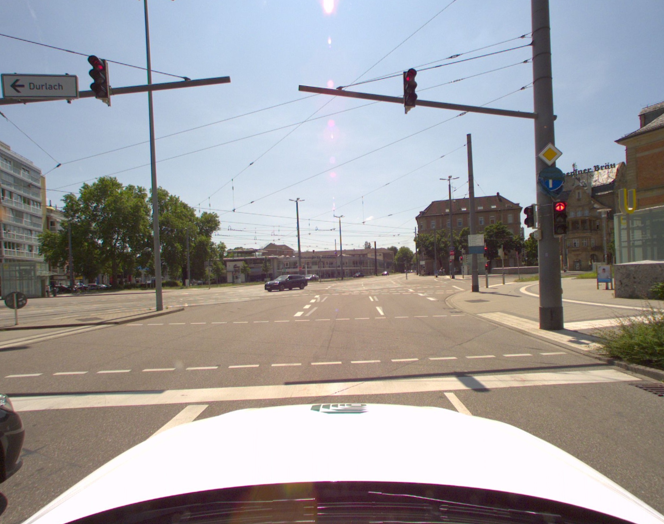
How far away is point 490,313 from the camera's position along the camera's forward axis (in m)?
11.9

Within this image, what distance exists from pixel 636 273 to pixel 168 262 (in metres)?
68.3

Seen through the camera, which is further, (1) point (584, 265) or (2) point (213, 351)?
(1) point (584, 265)

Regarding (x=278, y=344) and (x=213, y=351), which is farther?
(x=278, y=344)

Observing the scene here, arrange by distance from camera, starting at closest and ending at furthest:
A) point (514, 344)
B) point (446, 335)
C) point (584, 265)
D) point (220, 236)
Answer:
1. point (514, 344)
2. point (446, 335)
3. point (220, 236)
4. point (584, 265)

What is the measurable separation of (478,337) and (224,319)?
28.6 ft

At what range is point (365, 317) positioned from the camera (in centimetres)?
1222

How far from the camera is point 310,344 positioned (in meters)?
7.45

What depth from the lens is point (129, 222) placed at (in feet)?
202

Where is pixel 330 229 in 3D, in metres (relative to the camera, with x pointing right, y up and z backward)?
(-0.12, 2.97, -32.28)

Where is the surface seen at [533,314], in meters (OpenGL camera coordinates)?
(6.58, -1.72, -11.06)

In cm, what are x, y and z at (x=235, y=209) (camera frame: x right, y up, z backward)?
(-601, 320, -2132)

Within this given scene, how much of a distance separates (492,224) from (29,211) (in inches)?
3585

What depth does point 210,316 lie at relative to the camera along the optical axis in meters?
13.2

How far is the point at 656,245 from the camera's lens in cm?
1847

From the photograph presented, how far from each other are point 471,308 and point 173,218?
63.6 m

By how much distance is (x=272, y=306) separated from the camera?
55.2 ft

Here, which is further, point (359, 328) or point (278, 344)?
point (359, 328)

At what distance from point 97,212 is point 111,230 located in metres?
5.46

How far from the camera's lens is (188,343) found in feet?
25.9

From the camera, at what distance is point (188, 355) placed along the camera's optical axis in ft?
21.9

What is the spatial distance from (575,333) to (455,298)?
11125 mm

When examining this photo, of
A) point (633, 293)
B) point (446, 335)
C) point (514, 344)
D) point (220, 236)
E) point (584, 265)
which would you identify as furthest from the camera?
point (584, 265)
